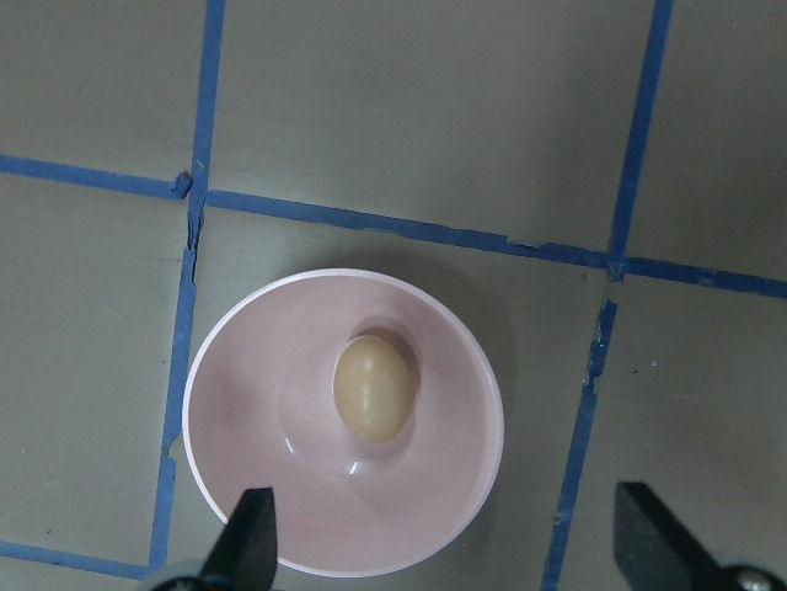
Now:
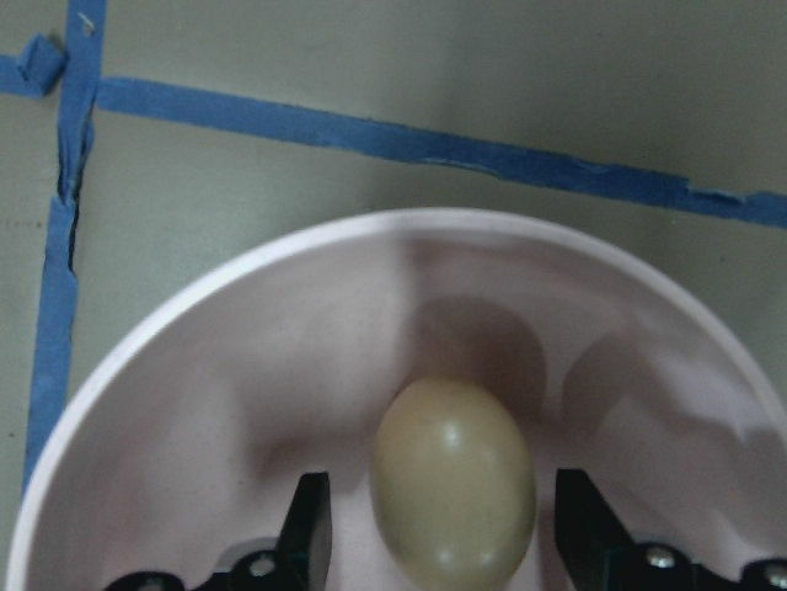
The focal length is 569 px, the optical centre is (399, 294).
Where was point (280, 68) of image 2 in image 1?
[293, 184]
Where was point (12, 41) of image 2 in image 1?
[167, 173]
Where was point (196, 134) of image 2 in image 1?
[252, 217]
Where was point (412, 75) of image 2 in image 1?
[358, 186]
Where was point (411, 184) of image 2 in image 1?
[358, 240]
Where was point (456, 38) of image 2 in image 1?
[381, 167]
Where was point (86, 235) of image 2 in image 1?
[200, 266]
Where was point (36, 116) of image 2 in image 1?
[177, 209]
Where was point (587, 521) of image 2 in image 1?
on the gripper
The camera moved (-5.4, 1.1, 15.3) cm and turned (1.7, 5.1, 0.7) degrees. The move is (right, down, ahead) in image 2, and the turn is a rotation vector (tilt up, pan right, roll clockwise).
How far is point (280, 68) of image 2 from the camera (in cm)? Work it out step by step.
In image 1: (293, 184)
Lens distortion: small
Corrected for the turn = (293, 184) rotated by (-1.7, -5.1, -0.7) degrees = (239, 201)
Shift in y = 201 - 68 = 133 px
Pixels from centre = 201 - 294 = -93 px
Depth = (focal length * move down - pixels from centre * move ahead) / shift = (569 * 1.1 - (-93) * 15.3) / 133 = (625.9 - (-1422.9)) / 133 = 2048.8 / 133 = 15.4 cm
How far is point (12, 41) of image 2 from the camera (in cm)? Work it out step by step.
In image 1: (167, 173)
Lens distortion: small
Corrected for the turn = (167, 173) rotated by (-1.7, -5.1, -0.7) degrees = (106, 189)
Shift in y = 189 - 41 = 148 px
Pixels from centre = 189 - 294 = -105 px
Depth = (focal length * move down - pixels from centre * move ahead) / shift = (569 * 1.1 - (-105) * 15.3) / 148 = (625.9 - (-1606.5)) / 148 = 2232.4 / 148 = 15.1 cm
